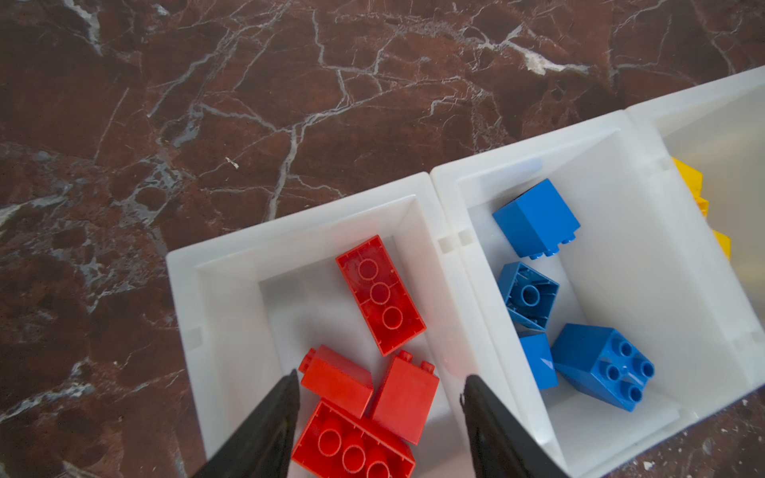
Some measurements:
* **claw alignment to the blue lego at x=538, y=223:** right by 10.8 cm / up by 1.4 cm
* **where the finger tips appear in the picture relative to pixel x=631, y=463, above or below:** above
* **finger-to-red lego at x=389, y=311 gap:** 7.8 cm
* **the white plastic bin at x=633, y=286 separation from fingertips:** 16.5 cm
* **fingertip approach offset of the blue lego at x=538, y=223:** 10.3 cm
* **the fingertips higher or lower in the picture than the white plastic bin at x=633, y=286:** lower
